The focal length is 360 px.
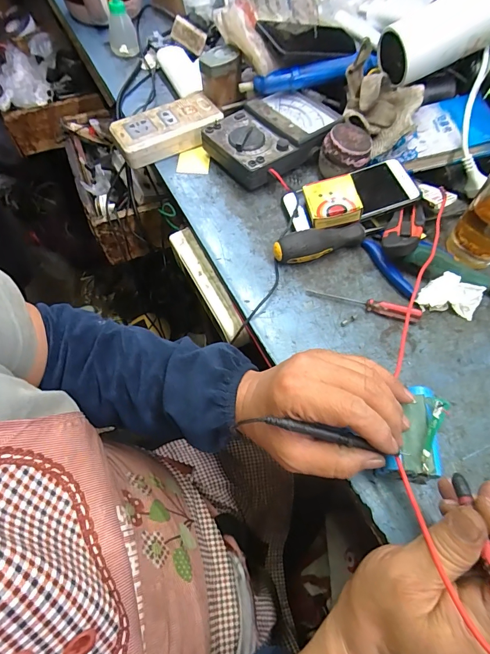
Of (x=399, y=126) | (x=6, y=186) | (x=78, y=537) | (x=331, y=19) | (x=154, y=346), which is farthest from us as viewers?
(x=6, y=186)

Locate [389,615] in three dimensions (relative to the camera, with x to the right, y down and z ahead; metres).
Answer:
(0.086, 0.171, 0.210)

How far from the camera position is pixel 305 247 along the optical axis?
1.317ft

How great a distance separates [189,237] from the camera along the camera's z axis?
0.485 m

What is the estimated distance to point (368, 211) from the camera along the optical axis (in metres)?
0.427

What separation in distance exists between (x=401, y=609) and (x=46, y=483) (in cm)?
22.1

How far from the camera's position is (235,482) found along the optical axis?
54.7 cm

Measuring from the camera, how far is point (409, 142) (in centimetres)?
47.7

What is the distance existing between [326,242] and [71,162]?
1.671 ft

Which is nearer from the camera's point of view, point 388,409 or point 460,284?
point 388,409

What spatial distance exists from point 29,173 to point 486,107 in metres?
1.719

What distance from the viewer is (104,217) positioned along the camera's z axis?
23.05 inches

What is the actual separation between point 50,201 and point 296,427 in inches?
67.03

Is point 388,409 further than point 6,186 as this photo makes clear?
No

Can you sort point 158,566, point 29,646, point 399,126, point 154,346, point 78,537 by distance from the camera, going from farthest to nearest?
point 399,126, point 154,346, point 158,566, point 78,537, point 29,646

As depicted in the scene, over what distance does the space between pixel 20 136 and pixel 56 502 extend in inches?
34.32

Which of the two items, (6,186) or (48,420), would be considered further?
(6,186)

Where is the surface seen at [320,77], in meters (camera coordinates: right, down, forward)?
(0.107, -0.353, 0.513)

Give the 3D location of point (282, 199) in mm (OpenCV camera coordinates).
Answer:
(49, -165, 471)

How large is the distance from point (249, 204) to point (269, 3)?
0.310 m

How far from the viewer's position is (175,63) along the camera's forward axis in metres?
0.645

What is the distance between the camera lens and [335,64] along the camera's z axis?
1.656 feet

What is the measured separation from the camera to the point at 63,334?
344 mm
